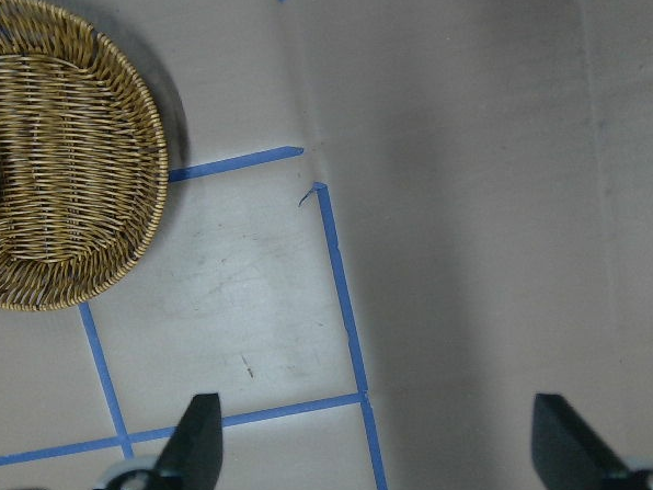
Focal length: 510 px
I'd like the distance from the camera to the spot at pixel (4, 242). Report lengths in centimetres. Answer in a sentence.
In this image, the depth of the spot at pixel (4, 242) is roughly 44.8 centimetres.
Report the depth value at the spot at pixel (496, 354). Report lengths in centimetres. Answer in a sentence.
From the viewpoint of this photo, the spot at pixel (496, 354) is 47.1 centimetres away.
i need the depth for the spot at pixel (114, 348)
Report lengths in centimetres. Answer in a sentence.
From where the picture was taken, the spot at pixel (114, 348) is about 47.7 centimetres away.
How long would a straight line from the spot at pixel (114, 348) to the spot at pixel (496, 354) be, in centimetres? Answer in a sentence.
The direct distance between the spot at pixel (114, 348) and the spot at pixel (496, 354) works out to 35.4 centimetres.
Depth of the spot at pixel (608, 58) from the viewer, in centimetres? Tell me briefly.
The depth of the spot at pixel (608, 58) is 41.3 centimetres.
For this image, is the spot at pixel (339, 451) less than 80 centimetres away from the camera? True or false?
True.
